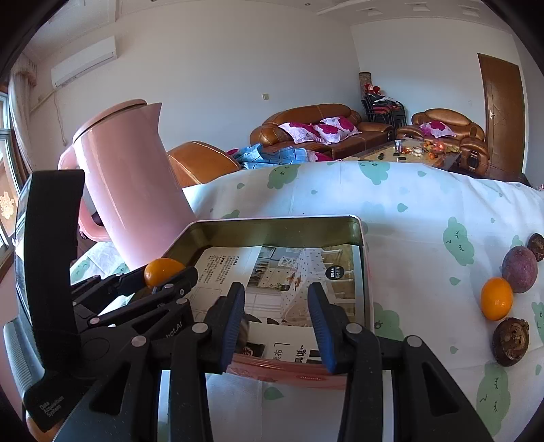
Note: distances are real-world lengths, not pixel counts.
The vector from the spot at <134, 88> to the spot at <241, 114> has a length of 4.6 ft.
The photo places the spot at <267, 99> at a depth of 7.9 ft.
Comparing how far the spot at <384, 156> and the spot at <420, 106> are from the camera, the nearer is the spot at <384, 156>.
